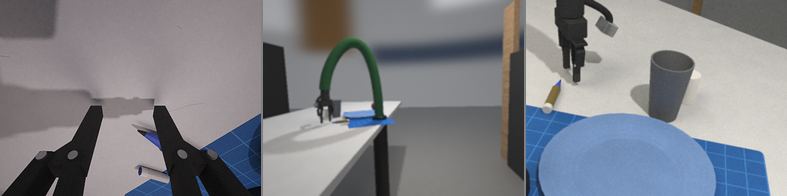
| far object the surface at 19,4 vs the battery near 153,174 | The battery near 153,174. |
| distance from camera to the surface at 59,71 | 9.5 cm. |
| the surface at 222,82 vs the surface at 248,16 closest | The surface at 248,16. |
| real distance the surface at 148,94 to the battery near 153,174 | 11.7 cm. |
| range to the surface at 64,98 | 10.7 cm. |
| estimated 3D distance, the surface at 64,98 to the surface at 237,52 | 14.5 cm. |
